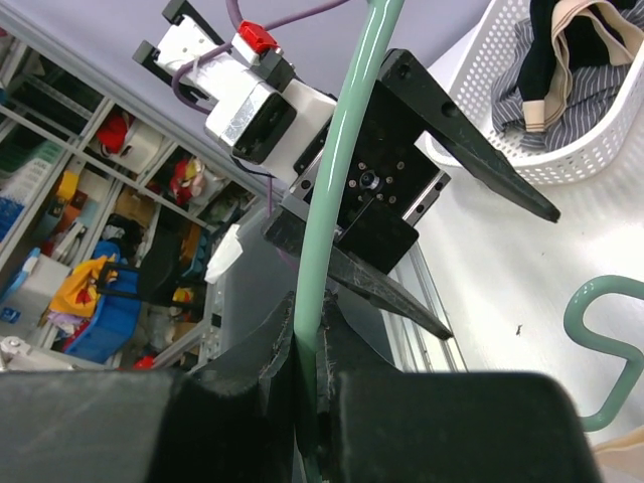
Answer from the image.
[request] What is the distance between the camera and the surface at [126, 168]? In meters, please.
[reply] 2.393 meters
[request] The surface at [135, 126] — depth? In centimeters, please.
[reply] 217.8 centimeters
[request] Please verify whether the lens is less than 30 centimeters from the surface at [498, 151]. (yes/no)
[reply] yes
